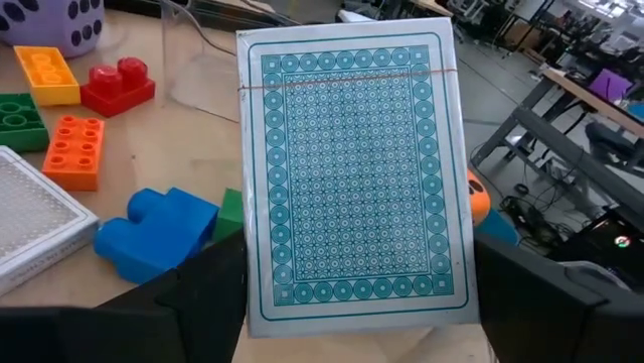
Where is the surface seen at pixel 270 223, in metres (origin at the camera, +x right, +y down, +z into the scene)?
(-0.016, 0.012, 0.095)

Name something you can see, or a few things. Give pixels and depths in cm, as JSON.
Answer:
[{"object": "playing card", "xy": [351, 172], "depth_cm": 9.6}]

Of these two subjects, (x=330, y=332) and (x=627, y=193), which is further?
(x=627, y=193)

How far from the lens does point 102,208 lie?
24.2 cm

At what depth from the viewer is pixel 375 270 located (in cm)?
9.2

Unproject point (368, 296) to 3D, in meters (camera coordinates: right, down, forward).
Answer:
(0.013, 0.032, 0.091)

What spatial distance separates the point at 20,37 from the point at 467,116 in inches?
139.42

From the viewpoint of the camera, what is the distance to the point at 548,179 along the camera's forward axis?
2.46 meters

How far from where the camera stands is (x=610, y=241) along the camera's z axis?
5.889 feet

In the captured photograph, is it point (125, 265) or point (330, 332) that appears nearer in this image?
point (330, 332)

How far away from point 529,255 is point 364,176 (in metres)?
0.05

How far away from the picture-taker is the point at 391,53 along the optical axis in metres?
0.10

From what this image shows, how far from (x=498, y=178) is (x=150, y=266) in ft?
9.07

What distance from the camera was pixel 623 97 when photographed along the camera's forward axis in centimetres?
199.8

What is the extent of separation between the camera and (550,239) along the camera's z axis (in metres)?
2.10

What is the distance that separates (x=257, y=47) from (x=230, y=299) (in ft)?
0.24

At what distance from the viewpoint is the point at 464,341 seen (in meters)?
0.29

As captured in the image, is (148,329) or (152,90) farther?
(152,90)
